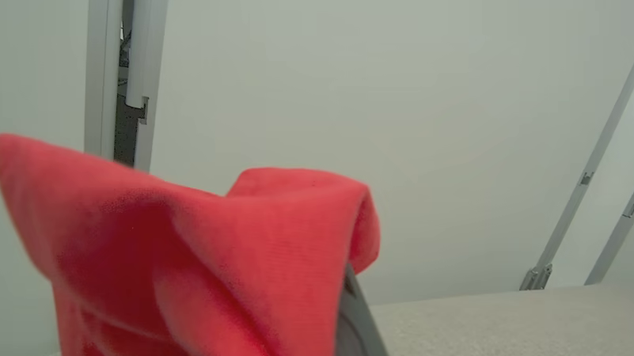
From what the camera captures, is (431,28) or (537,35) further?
(537,35)

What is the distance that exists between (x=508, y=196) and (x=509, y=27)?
1.224 ft

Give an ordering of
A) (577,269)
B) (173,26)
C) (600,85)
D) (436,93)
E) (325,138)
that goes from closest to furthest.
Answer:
(173,26) < (325,138) < (436,93) < (600,85) < (577,269)

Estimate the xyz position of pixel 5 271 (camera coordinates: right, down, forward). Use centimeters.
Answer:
(-38.9, 11.6, 46.2)

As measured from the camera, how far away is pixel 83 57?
0.43 metres

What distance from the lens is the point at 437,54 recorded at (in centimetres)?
63.9

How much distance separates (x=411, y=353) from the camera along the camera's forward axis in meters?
0.34

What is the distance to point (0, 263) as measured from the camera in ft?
1.50

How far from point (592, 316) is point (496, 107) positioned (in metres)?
0.41

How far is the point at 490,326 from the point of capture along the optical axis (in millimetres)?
419

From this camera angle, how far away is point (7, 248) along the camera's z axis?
1.491 ft

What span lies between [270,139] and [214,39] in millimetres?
149

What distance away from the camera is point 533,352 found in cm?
38.1

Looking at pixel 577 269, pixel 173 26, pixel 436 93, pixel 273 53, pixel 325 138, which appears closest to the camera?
pixel 173 26

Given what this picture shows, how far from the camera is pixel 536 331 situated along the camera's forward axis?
423 mm

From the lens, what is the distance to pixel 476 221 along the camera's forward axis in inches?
33.89

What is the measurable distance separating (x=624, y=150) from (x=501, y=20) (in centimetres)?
53.0

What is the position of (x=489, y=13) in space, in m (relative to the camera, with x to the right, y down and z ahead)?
(0.280, -0.267, 0.654)

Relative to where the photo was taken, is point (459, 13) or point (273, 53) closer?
point (273, 53)

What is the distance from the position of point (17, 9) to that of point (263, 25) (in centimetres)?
26.0

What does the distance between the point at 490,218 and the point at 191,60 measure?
0.72 m

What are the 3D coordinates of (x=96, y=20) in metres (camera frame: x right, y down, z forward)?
(-0.237, -0.169, 0.427)
